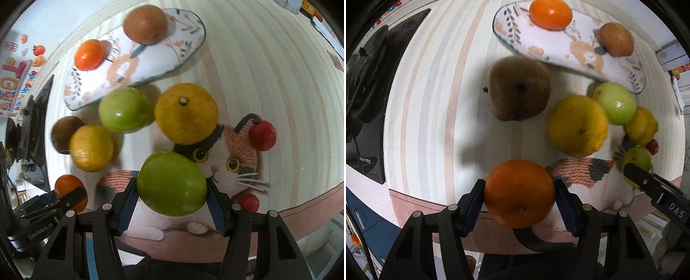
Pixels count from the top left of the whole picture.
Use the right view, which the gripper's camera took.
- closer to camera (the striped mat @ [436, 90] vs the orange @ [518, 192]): The orange.
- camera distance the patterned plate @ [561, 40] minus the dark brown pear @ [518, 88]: 0.05 m.
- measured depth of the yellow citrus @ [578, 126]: 0.10 m.
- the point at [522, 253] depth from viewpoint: 0.16 m.
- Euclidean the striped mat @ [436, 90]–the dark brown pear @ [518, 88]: 0.13 m.
